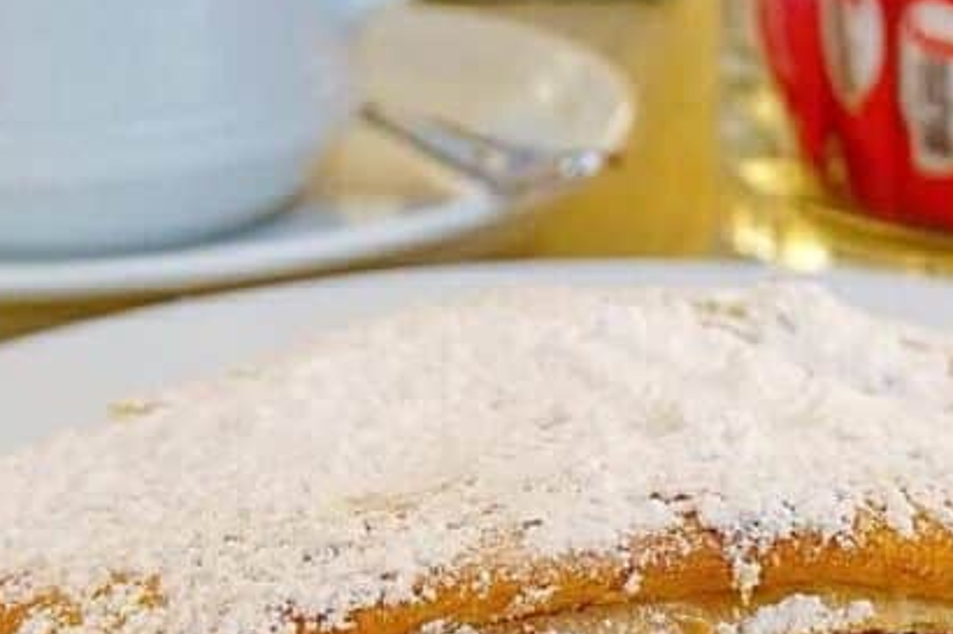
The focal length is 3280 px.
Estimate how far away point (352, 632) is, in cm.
21.8
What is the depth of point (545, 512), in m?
0.226
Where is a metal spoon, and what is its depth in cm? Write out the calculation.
Location: (491, 154)
Opposite edges: (361, 117), (607, 168)
Apparent span = sqrt((607 - 361)**2 + (168 - 117)**2) = 251 px
Real span ~ 3.0 cm
Depth = focal length * real span / apparent span = 3280 * 3.0 / 251 = 39.2 cm
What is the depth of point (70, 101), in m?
0.353
